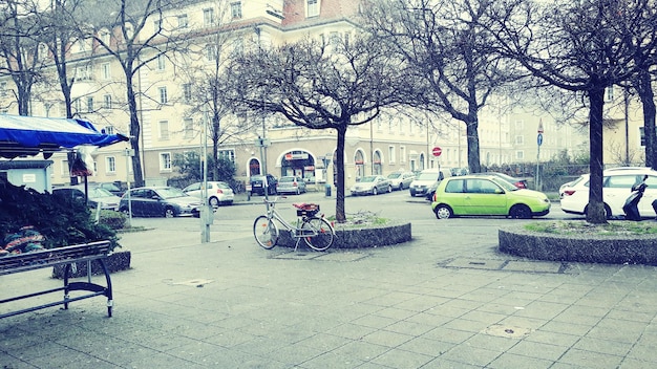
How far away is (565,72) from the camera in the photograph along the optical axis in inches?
403

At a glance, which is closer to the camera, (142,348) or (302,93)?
(142,348)

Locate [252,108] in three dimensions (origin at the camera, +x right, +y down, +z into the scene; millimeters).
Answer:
(-1759, -1759, 12469)

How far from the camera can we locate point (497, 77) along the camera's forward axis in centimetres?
1090

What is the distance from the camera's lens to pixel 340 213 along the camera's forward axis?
41.9 feet

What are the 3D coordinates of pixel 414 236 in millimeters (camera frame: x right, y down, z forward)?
(2126, 1291, 13406)

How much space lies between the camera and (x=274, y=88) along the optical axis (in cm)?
1181

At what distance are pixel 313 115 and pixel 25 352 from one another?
887 centimetres

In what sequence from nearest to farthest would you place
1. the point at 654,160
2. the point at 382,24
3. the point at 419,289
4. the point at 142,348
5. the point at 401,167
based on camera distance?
the point at 142,348, the point at 419,289, the point at 654,160, the point at 382,24, the point at 401,167

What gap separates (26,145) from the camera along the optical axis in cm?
614

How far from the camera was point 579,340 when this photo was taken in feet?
16.3

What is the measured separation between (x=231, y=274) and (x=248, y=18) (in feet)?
126

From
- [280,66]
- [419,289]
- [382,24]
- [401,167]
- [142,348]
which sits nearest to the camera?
[142,348]

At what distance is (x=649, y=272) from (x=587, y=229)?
1.91m

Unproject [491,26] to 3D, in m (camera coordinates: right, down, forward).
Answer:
(3.03, -2.94, 10.02)

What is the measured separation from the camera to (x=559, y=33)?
965cm

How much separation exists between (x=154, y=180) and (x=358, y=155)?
18904 millimetres

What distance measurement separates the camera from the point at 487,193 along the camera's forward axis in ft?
57.7

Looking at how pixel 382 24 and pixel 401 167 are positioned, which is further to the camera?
pixel 401 167

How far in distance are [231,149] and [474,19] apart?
38270 millimetres

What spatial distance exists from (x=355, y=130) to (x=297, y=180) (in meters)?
7.51

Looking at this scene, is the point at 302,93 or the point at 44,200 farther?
the point at 302,93

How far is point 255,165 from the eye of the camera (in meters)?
46.6
